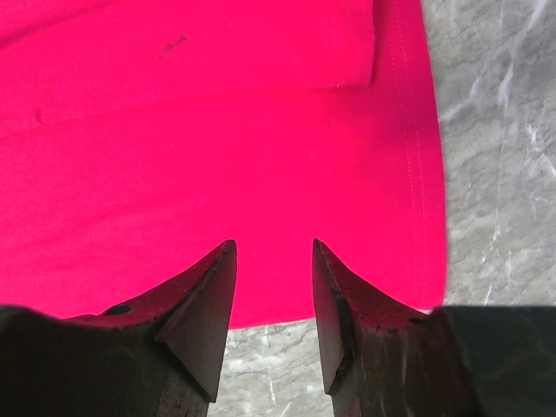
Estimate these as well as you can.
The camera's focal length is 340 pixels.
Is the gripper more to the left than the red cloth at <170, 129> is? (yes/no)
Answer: no
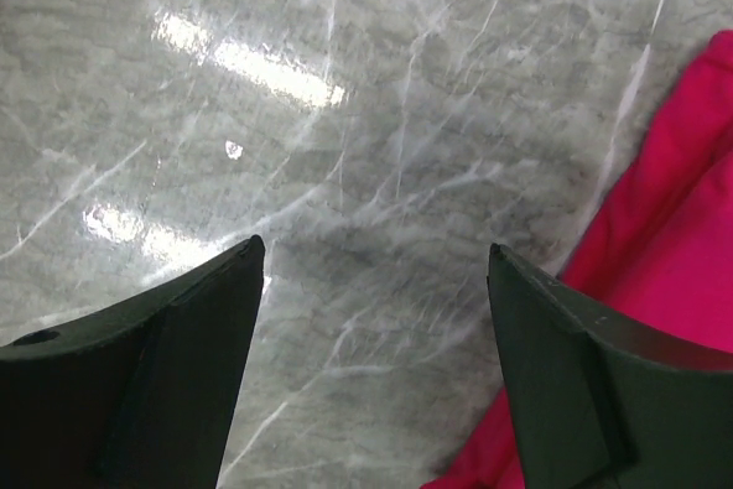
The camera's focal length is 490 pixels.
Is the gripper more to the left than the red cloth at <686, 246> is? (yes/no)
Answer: yes
